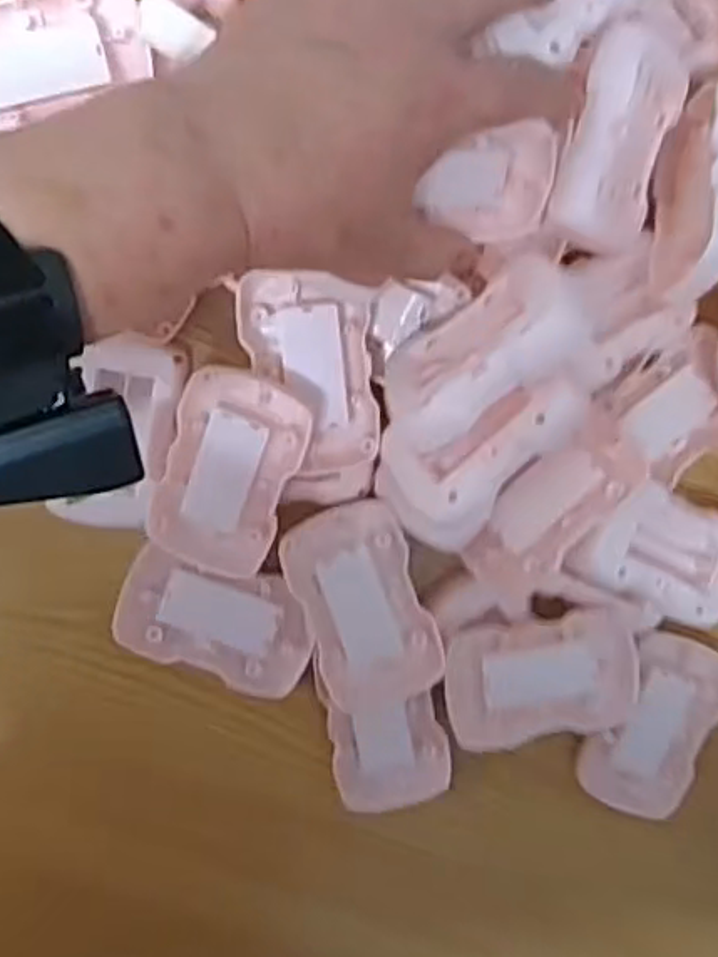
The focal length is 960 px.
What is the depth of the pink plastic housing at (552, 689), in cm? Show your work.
Opposite edges: (444, 697), (639, 665)
True size ≈ 9.1 cm
Apparent size = sqrt((639 - 444)^2 + (697 - 665)^2) = 198 px
Depth = focal length * true size / apparent size = 960 * 9.1 / 198 = 44.1 cm
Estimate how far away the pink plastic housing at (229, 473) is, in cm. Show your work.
Opposite edges: (260, 377), (195, 569)
True size ≈ 8.5 cm
Apparent size = sqrt((260 - 195)^2 + (569 - 377)^2) = 203 px
Depth = focal length * true size / apparent size = 960 * 8.5 / 203 = 40.2 cm
